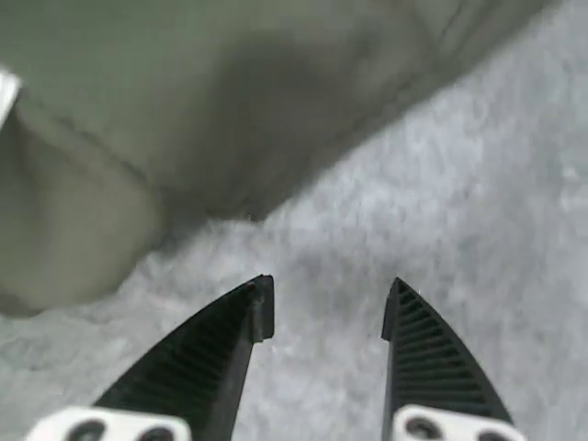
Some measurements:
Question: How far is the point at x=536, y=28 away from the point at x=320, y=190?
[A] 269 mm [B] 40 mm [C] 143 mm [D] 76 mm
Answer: [D]

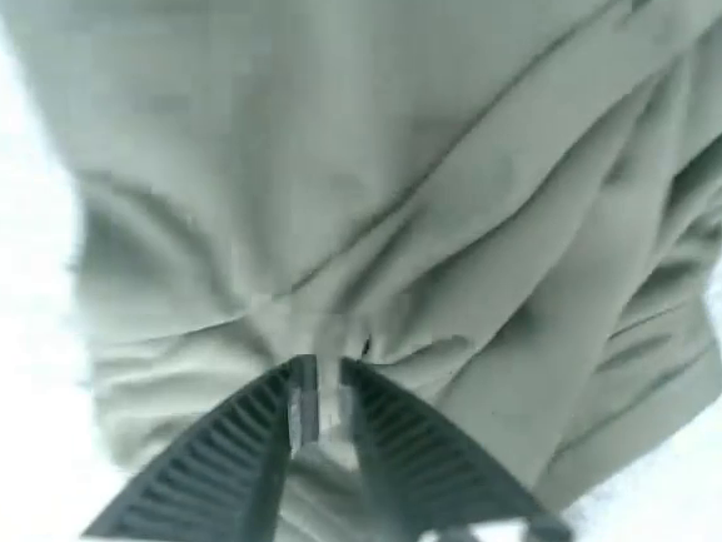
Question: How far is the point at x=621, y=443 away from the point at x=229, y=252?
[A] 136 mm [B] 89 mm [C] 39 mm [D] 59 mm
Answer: [A]

